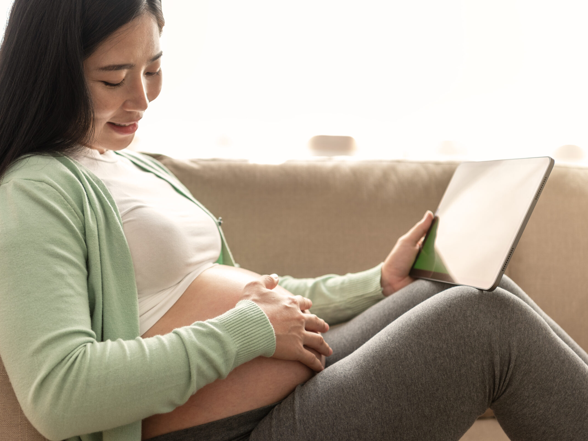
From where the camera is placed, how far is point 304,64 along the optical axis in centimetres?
152

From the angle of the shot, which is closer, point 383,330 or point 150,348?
point 150,348

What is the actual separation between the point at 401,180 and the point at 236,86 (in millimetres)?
608

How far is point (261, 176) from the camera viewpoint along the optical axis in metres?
1.29

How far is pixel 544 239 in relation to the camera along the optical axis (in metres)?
1.28

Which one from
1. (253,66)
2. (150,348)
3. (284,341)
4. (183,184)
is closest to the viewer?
(150,348)

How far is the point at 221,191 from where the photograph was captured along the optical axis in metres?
1.27

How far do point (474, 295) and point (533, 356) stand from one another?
107mm

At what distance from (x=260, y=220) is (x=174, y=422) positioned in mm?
654

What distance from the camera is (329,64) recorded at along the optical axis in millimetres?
1529

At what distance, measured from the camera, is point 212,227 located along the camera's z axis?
938mm

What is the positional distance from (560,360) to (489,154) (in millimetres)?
1084

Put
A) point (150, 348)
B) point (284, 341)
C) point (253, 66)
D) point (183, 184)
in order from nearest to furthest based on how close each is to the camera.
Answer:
point (150, 348) < point (284, 341) < point (183, 184) < point (253, 66)

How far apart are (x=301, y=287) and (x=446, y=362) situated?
49 centimetres

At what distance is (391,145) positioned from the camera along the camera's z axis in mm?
1589

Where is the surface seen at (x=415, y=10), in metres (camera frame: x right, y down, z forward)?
(0.39, -0.68, 1.53)

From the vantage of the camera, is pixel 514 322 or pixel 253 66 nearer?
pixel 514 322

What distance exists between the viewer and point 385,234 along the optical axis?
1.28 meters

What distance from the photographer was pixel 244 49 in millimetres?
1500

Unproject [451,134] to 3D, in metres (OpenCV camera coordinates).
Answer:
(0.53, -0.29, 1.60)

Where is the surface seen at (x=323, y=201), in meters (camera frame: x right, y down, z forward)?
(0.08, -0.05, 1.28)

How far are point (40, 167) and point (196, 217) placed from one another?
0.30 meters

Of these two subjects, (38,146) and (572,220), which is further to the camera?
(572,220)
